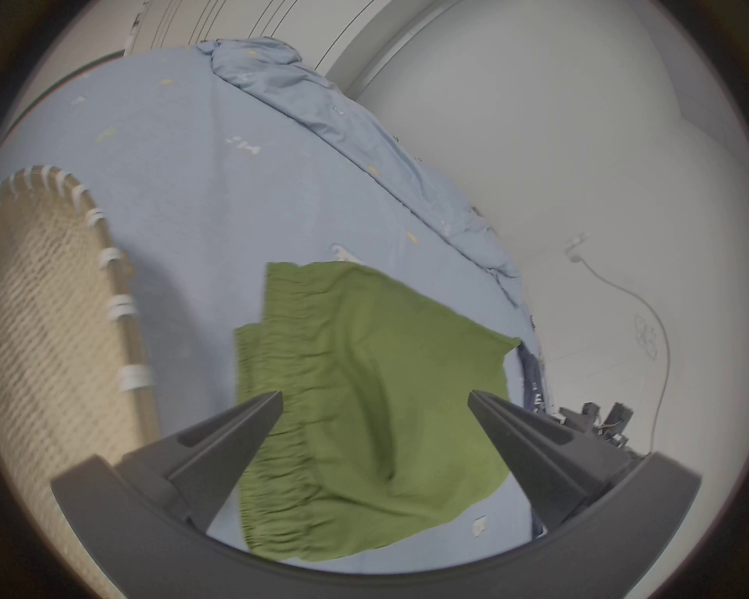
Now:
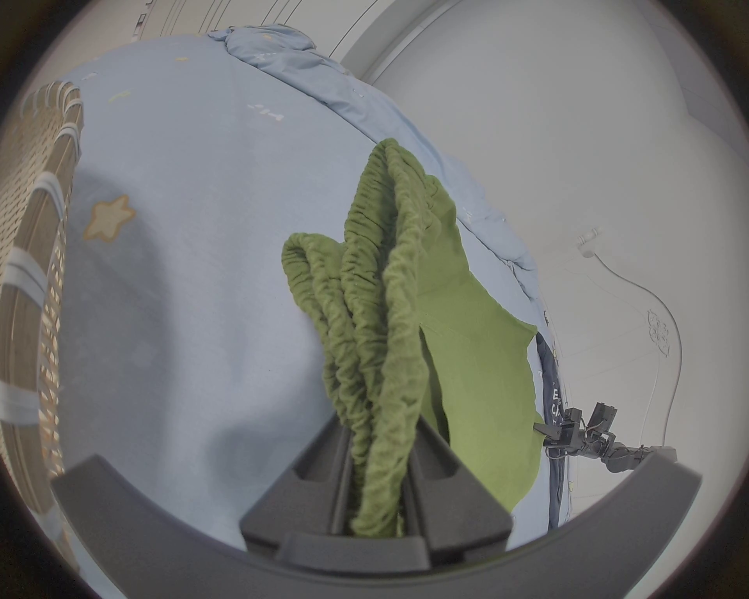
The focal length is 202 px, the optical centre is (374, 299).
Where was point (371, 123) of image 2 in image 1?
[350, 142]
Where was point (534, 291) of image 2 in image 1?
[518, 297]
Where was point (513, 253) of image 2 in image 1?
[496, 261]
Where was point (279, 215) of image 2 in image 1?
[252, 260]
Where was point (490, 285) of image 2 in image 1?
[466, 298]
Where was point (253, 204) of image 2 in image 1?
[229, 252]
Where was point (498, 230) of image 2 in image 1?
[479, 240]
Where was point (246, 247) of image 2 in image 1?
[224, 294]
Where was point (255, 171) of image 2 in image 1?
[231, 217]
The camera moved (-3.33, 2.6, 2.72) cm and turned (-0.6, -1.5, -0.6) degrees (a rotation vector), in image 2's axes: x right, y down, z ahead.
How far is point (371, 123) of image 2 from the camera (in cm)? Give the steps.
Same point in image 1: (350, 142)
Lens distortion: too large to triangulate
Estimated depth ≈ 34.3 cm
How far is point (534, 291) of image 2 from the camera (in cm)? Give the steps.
Same point in image 1: (518, 297)
Lens distortion: too large to triangulate
Estimated depth ≈ 72.9 cm
